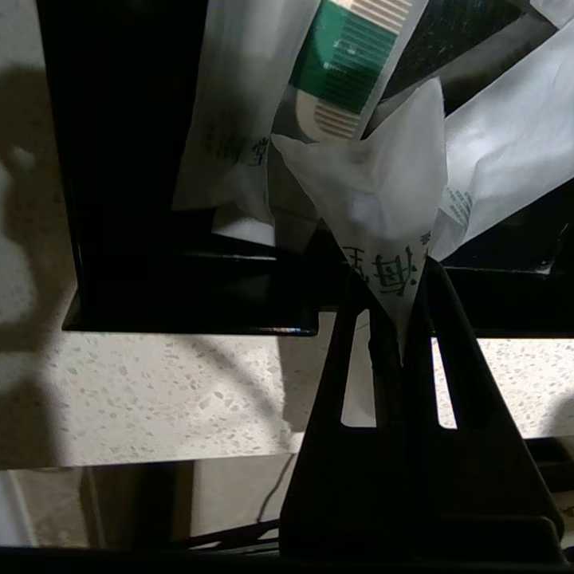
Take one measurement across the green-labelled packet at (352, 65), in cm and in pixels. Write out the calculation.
Actual size: about 3.2 cm
Edges: (303, 42), (387, 81)
Size in pixels = sqrt((387 - 303)^2 + (81 - 42)^2) = 93 px
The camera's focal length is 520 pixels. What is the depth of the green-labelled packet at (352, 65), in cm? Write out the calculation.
Distance from the camera = focal length * actual size / size in pixels = 520 * 3.2 / 93 = 17.9 cm
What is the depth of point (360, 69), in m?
0.178
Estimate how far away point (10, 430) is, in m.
0.248
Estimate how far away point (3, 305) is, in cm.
21.3
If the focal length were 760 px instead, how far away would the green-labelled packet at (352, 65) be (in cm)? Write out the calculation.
Distance from the camera = focal length * actual size / size in pixels = 760 * 3.2 / 93 = 26.2 cm
